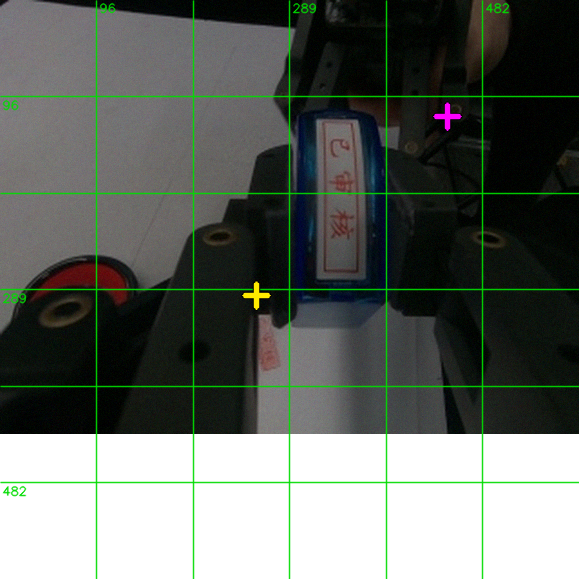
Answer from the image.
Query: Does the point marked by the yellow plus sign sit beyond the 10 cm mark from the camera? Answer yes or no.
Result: No
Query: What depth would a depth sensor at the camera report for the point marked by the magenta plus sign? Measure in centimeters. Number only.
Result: 15.5
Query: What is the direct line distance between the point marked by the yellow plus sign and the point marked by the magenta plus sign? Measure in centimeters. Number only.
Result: 12.4
